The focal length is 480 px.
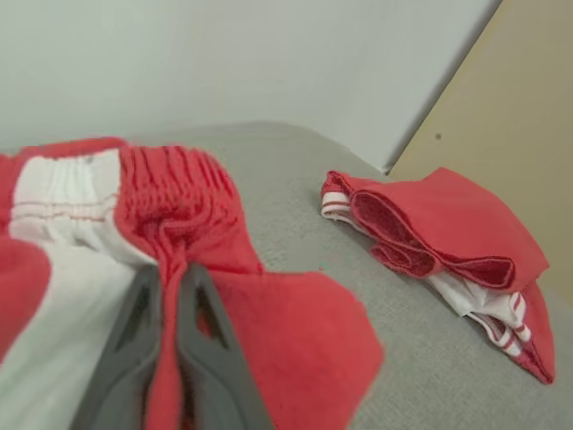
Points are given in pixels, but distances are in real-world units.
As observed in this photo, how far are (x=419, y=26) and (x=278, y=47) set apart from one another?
0.309 meters

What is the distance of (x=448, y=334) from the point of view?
320 mm

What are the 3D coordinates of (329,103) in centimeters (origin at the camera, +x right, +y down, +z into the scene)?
(6.1, -16.9, 77.5)

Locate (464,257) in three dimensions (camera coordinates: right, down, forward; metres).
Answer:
(0.110, 0.028, 0.342)

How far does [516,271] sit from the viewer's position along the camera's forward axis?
0.339 meters

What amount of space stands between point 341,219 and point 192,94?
266 millimetres

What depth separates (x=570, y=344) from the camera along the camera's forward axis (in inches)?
15.26

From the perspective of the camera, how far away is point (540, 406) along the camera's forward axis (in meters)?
0.303

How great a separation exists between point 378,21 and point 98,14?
447 mm

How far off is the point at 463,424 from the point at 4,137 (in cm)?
41.0

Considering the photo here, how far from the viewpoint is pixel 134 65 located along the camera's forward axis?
1.547 ft

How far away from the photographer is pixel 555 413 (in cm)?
30.6

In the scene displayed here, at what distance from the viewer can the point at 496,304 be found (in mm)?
352

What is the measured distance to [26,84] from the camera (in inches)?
15.31

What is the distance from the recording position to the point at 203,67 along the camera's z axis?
21.50 inches

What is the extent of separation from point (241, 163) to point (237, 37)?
0.208 m

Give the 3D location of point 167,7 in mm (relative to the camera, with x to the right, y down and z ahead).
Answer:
(-114, -205, 462)

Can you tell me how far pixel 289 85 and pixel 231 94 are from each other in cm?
10.4
